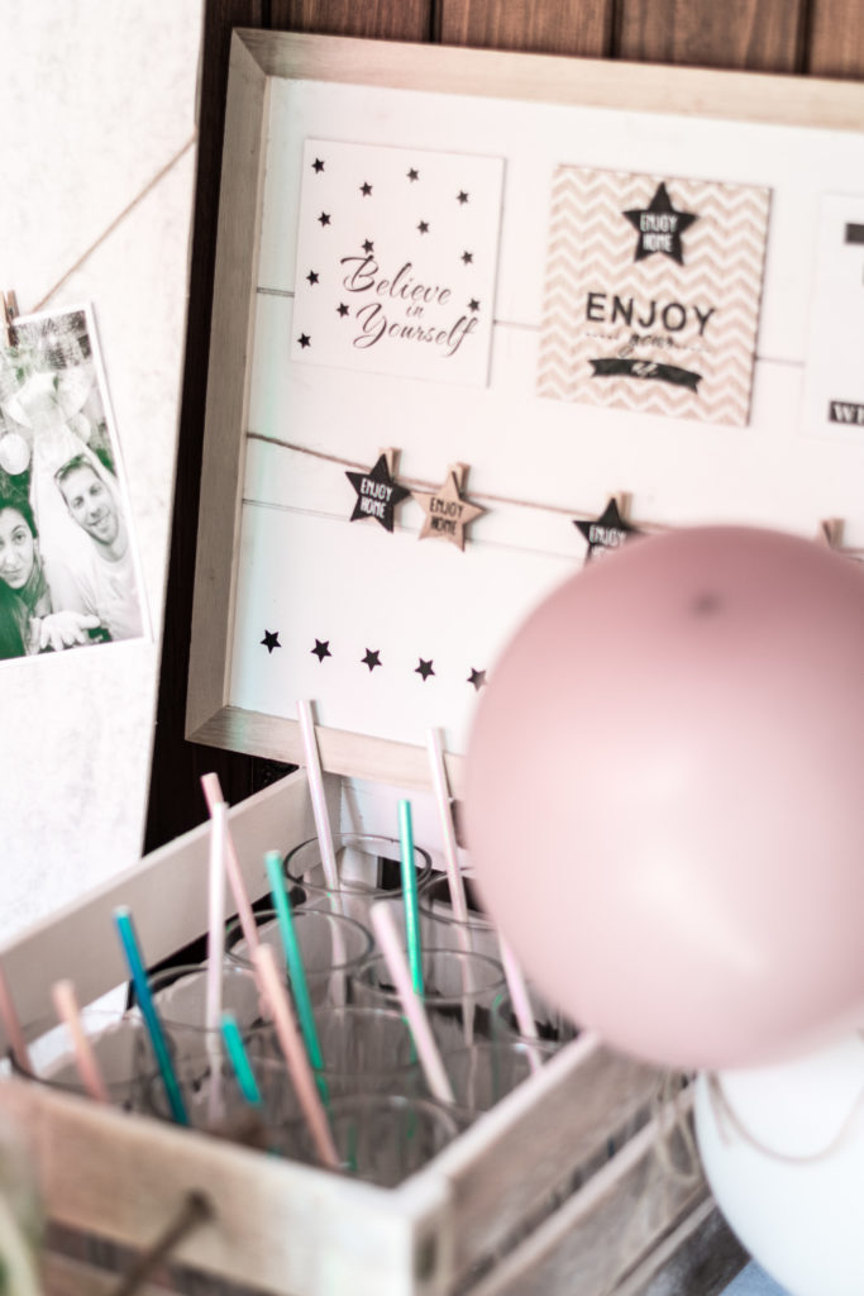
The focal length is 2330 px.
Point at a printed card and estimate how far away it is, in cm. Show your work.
Position in the image: (652, 292)
Opposite edges: (641, 176), (664, 413)
Apparent size = √((664 - 641)² + (413 - 176)²) = 238 px
Actual size ≈ 12.4 cm
Distance = focal length × actual size / apparent size = 2330 × 12.4 / 238 = 121.4 cm
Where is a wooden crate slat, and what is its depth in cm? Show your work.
Position in the image: (539, 1143)
Opposite edges: (456, 1239), (625, 1058)
Apparent size = √((625 - 456)² + (1239 - 1058)²) = 248 px
Actual size ≈ 10.6 cm
Distance = focal length × actual size / apparent size = 2330 × 10.6 / 248 = 99.6 cm
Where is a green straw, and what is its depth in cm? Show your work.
Position in the image: (295, 965)
Opposite edges: (270, 851), (324, 1099)
Apparent size = √((324 - 270)² + (1099 - 851)²) = 254 px
Actual size ≈ 12.1 cm
Distance = focal length × actual size / apparent size = 2330 × 12.1 / 254 = 111.0 cm
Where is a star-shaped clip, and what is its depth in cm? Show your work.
Position in the image: (448, 508)
Opposite edges: (443, 539), (454, 465)
Apparent size = √((454 - 443)² + (539 - 465)²) = 75 px
Actual size ≈ 4.2 cm
Distance = focal length × actual size / apparent size = 2330 × 4.2 / 75 = 130.5 cm
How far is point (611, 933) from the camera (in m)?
0.918
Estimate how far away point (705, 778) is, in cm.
90.3
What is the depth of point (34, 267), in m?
1.325
